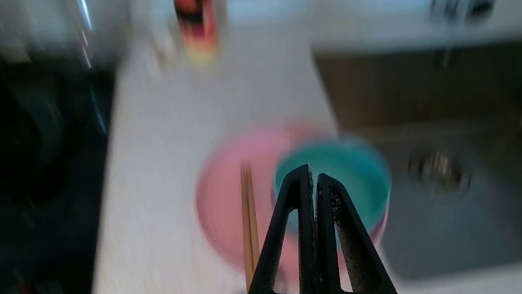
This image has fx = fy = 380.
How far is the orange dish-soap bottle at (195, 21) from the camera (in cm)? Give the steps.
Physical size: about 5.0 cm
Endpoints: (178, 23), (214, 19)
Size in pixels = sqrt((214 - 178)^2 + (23 - 19)^2) = 36 px
Depth = focal length * physical size / size in pixels = 380 * 5.0 / 36 = 52.8 cm
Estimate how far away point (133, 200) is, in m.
0.439
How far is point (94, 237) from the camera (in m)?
0.411
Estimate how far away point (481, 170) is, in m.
0.720
